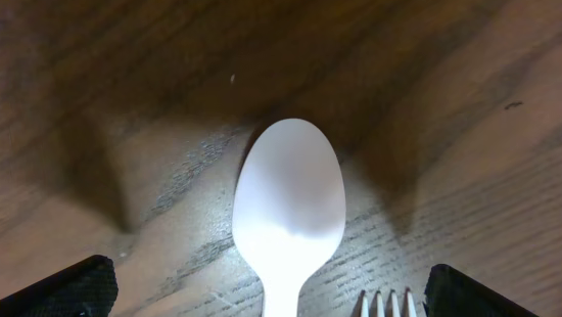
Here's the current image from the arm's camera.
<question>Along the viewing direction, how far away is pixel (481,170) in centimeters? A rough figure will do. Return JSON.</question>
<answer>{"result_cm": 10}</answer>
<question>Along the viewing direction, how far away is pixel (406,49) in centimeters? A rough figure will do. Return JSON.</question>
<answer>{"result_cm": 9}</answer>
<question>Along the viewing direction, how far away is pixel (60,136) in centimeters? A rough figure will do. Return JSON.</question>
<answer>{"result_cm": 9}</answer>
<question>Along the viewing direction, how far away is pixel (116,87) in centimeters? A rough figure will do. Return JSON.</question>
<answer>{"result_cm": 9}</answer>
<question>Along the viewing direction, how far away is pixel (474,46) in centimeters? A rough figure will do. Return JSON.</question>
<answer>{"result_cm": 9}</answer>
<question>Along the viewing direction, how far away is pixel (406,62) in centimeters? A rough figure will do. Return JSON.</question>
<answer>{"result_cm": 9}</answer>
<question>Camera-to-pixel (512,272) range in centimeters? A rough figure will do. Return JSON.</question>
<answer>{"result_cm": 11}</answer>
